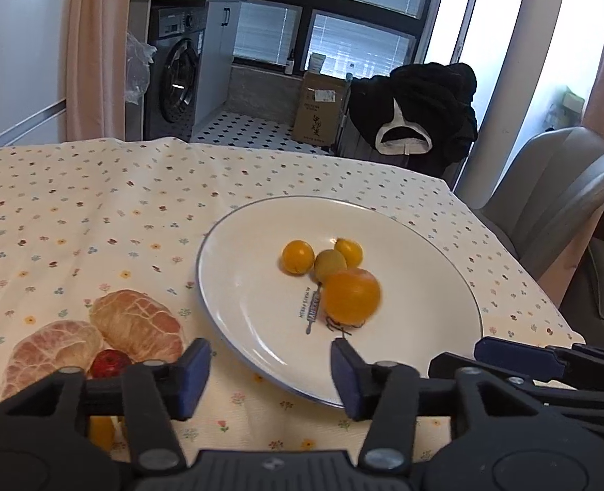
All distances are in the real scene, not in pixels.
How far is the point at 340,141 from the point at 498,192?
58.0cm

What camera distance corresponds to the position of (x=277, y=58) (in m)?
2.570

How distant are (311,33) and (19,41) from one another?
220.7 cm

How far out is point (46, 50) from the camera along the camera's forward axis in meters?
0.770

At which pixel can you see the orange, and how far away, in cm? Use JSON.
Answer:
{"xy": [351, 293], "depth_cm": 25.5}

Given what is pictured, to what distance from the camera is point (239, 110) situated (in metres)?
2.717

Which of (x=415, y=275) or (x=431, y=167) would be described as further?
(x=431, y=167)

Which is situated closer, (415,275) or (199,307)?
(199,307)

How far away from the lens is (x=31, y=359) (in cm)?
17.0

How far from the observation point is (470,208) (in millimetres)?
1292

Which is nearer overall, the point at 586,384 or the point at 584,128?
the point at 586,384

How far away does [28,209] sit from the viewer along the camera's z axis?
0.966 ft

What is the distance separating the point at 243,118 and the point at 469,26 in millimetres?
1688

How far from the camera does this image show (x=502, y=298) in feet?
1.156

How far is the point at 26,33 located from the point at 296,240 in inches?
36.19

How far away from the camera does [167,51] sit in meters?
1.471

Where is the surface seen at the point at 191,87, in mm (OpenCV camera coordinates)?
(-574, -848, 1865)

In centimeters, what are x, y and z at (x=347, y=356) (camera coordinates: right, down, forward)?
(1.6, 3.7, 12.5)
